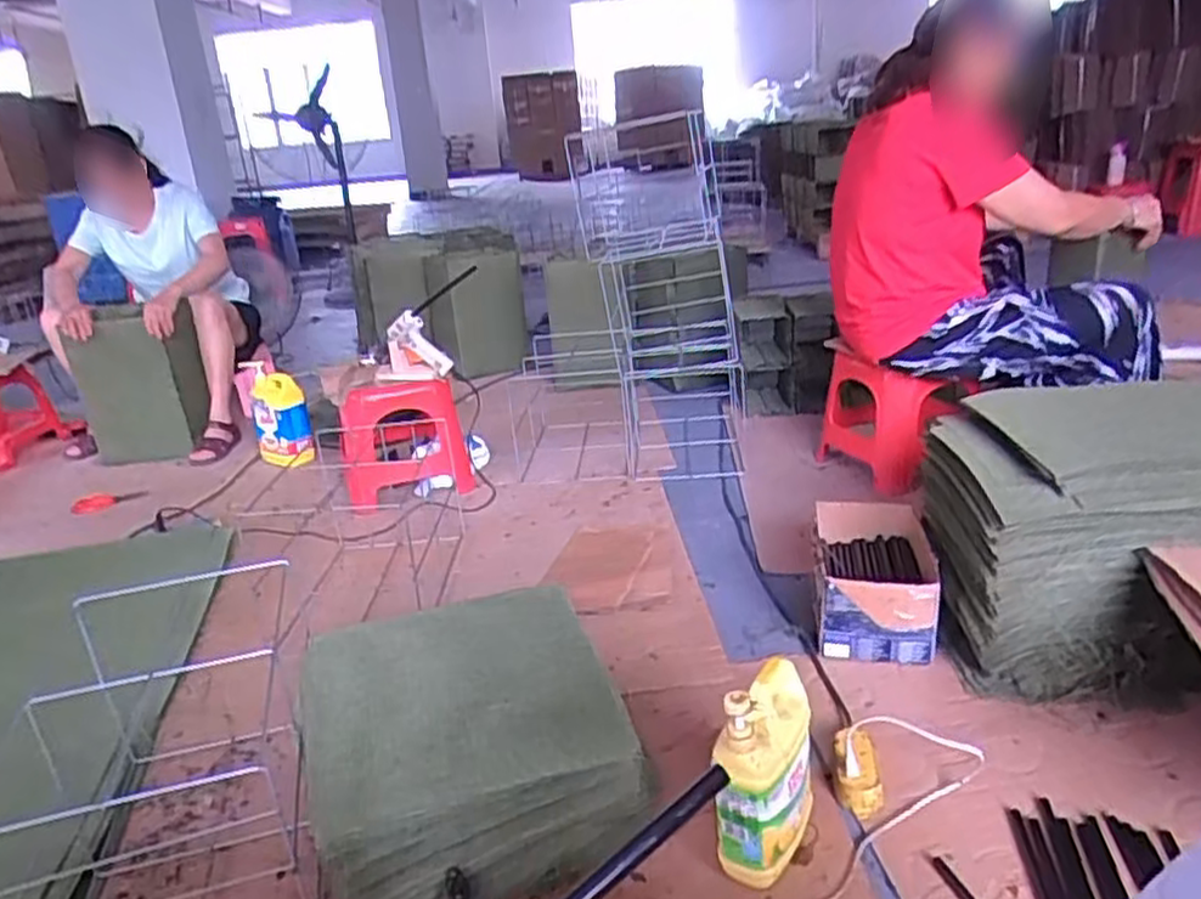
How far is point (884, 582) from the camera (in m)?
1.33
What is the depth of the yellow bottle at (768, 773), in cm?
94.4
